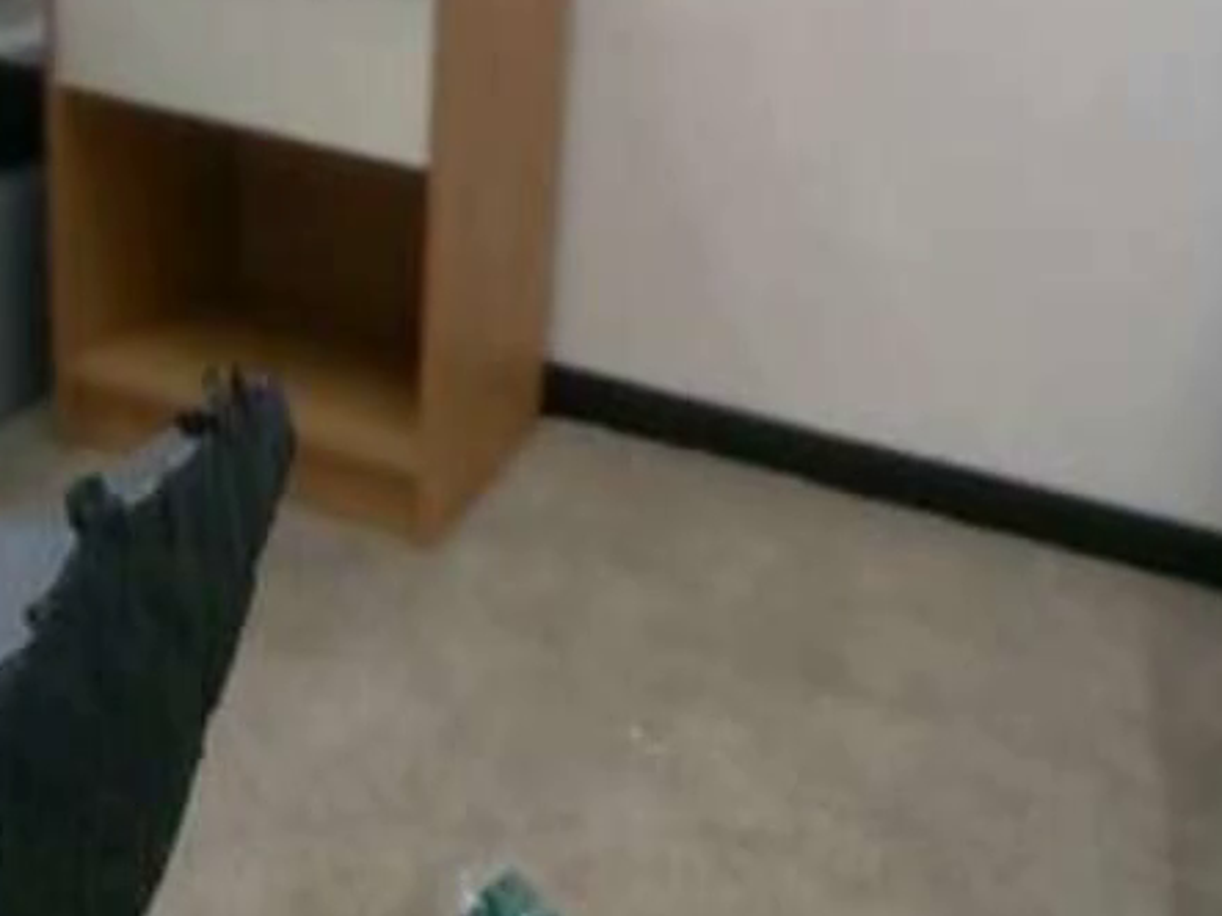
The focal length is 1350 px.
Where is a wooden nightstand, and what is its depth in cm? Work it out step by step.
Position in the image: (304, 78)
Endpoints: (47, 177), (551, 204)
Apparent size = √((551 − 47)² + (204 − 177)²) = 505 px
Actual size ≈ 48.1 cm
Depth = focal length × actual size ÷ apparent size = 1350 × 48.1 ÷ 505 = 128.6 cm
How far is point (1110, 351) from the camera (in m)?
1.406
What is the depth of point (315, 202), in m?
1.495
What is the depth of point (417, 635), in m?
1.140
